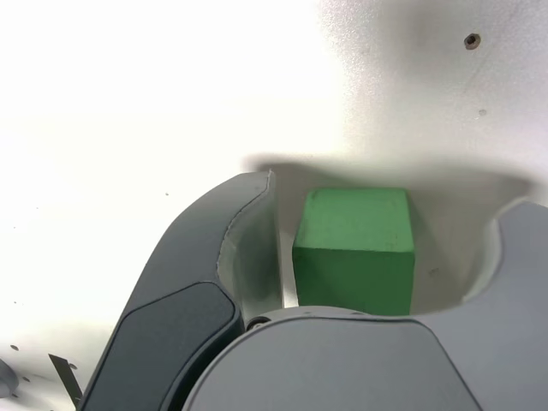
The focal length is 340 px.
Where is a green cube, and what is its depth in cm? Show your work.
Position in the image: (353, 246)
Endpoints: (293, 251), (413, 251)
Apparent span = 413 - 293 = 120 px
Actual span ~ 3.8 cm
Depth = focal length * actual span / apparent span = 340 * 3.8 / 120 = 10.8 cm
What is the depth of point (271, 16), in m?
0.112
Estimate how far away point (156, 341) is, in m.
0.064
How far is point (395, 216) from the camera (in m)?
0.117
